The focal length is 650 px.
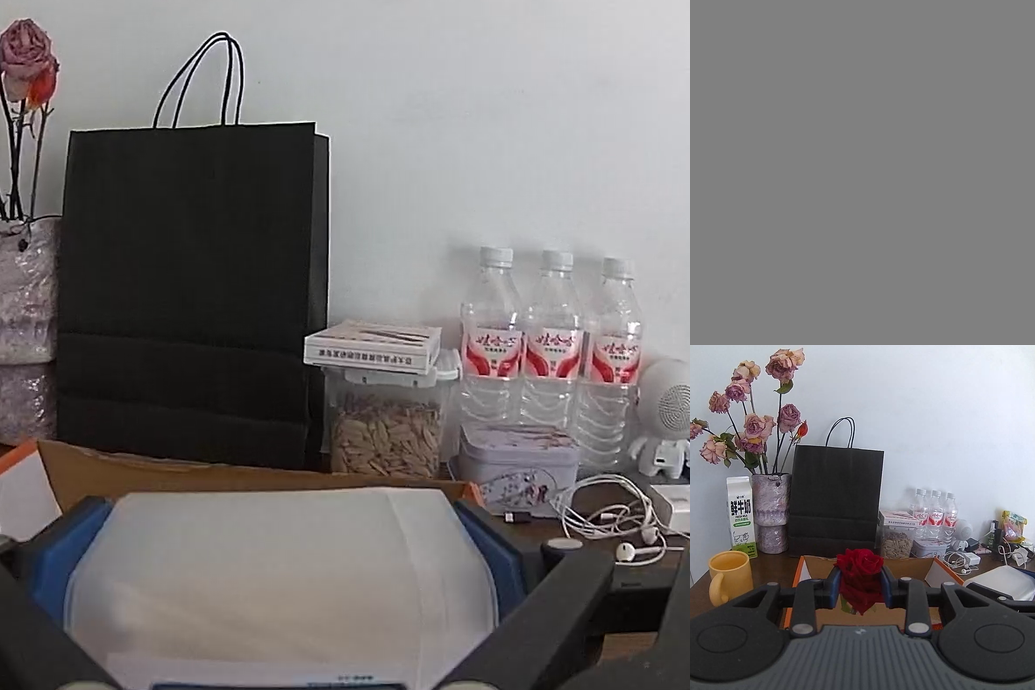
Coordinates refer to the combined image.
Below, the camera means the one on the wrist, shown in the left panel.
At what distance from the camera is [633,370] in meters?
0.605

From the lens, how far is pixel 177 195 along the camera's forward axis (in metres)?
0.569

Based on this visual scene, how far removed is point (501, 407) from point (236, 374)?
10.02 inches

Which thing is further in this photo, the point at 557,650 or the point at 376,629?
the point at 376,629

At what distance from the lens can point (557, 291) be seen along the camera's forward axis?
0.624 metres

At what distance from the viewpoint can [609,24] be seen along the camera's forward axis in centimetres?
59.4

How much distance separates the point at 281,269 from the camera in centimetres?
55.6

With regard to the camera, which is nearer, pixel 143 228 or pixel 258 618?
pixel 258 618

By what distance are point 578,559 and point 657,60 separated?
2.223 ft

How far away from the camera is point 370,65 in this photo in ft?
2.068

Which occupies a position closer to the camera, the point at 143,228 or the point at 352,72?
the point at 143,228

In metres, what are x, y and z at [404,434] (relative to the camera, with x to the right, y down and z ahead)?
(0.052, 0.078, 0.566)

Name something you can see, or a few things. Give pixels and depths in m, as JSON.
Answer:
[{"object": "tin", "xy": [520, 467], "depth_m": 0.544}, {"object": "translucent white plastic container", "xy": [280, 563], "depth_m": 0.114}, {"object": "seed jar", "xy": [385, 423], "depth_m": 0.567}]

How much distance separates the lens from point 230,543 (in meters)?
0.118

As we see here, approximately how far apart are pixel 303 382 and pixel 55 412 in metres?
0.281

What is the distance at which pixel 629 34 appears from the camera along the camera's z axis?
593 mm

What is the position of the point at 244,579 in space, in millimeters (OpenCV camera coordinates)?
(-17, 42, 110)

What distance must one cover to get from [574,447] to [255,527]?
0.484 meters
